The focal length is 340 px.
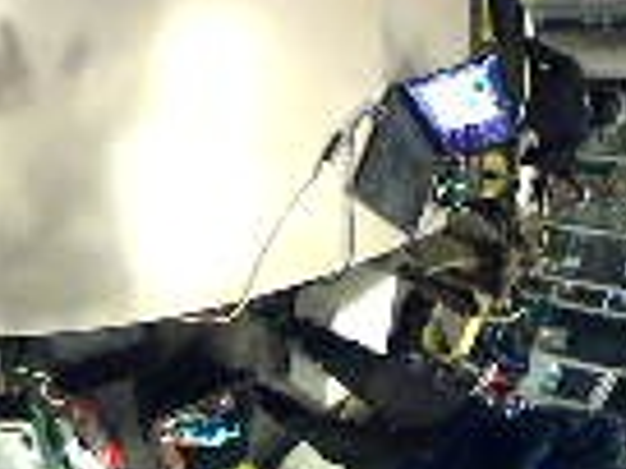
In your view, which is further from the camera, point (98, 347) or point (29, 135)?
point (98, 347)

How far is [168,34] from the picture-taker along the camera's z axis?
32.6 centimetres

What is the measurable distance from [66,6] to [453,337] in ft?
10.973

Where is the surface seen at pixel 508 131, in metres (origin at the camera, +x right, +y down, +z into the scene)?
(0.511, -0.222, 0.816)

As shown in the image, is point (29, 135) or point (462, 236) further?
point (462, 236)

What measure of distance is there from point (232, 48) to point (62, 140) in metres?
0.248

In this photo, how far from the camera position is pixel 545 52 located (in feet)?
4.107

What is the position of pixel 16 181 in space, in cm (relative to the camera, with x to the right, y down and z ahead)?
(-29.4, -2.6, 27.2)

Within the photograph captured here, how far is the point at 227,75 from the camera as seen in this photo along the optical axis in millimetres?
408

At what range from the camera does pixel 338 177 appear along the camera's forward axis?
25.81 inches

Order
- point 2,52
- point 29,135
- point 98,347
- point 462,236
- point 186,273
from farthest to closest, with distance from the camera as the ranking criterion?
point 462,236, point 98,347, point 186,273, point 29,135, point 2,52

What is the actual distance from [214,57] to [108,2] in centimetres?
15.3

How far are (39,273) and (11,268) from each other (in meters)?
0.031

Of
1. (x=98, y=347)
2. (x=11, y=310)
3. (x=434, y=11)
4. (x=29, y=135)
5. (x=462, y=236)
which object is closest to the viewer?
(x=29, y=135)

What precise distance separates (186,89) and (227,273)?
28.0cm

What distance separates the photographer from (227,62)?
400 millimetres

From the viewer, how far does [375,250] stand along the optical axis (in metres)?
0.846

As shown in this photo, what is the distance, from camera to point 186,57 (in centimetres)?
35.5

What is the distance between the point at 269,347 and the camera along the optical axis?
1739 mm

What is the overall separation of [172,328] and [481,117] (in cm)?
123.3

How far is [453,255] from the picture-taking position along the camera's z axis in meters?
1.706

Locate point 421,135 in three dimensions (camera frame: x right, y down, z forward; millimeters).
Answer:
(277, -230, 838)

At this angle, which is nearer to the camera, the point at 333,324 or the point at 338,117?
the point at 338,117
